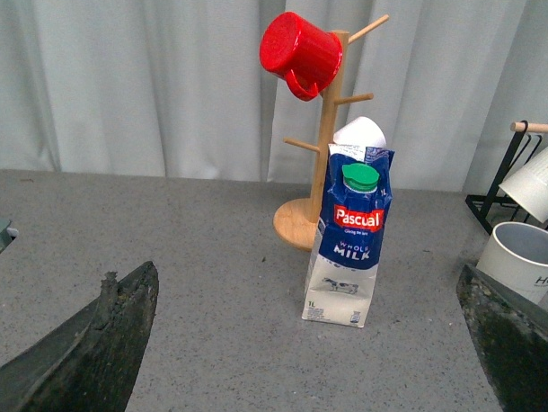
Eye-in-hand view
**Please determine how far apart the spot at pixel (128, 255) and the red mug seen at (299, 49) are. I need it in mm.**
353

**Which is at less depth: the red mug seen at (299, 49) or the spot at pixel (440, 156)?**
red mug seen at (299, 49)

**How much distance separates the camera from the spot at pixel (402, 311)? I need it in mm.**
450

**Report the depth value at the spot at pixel (220, 61). I need it in mm.**
581

**For my depth test, please say which of the spot at pixel (93, 119) and the spot at pixel (128, 255) is the farther object.**
spot at pixel (93, 119)

**what depth is the spot at pixel (450, 326) at
I need it in mm.**
433

